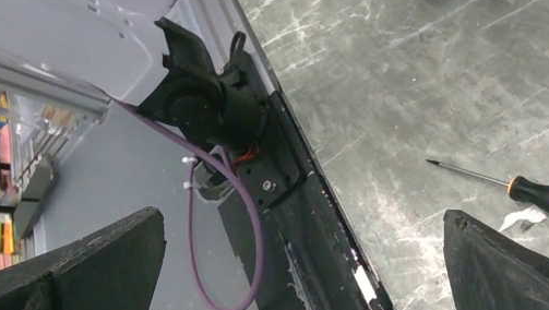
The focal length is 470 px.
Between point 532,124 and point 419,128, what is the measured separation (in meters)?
0.090

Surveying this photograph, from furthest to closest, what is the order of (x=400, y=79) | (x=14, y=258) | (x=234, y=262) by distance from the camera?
(x=14, y=258) > (x=234, y=262) > (x=400, y=79)

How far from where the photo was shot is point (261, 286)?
0.461m

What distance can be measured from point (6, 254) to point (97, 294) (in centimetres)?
280.9

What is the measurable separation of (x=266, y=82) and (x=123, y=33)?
0.652 ft

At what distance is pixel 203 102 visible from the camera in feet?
1.402

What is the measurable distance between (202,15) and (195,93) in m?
0.282

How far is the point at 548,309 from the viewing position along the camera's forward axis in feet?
0.246

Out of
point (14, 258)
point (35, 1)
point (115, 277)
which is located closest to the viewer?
point (115, 277)

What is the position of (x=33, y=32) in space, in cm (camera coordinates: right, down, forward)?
(-16.7, -8.6, 34.6)

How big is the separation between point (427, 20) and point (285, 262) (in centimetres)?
25.8

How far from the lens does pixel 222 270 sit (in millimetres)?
505

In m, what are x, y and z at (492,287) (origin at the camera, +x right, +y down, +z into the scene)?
(0.048, 0.029, 0.100)

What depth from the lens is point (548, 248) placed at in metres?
0.300

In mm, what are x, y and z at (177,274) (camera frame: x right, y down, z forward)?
(-110, 137, 554)

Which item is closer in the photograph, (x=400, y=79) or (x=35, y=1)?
(x=35, y=1)

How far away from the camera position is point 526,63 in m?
0.341

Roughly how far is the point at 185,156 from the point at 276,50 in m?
0.176

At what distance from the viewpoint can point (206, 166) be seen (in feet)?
1.838

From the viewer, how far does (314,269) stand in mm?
426

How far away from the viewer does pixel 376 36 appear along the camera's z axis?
1.470 feet

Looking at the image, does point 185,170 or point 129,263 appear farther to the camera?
point 185,170

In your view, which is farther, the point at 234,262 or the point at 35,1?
the point at 234,262
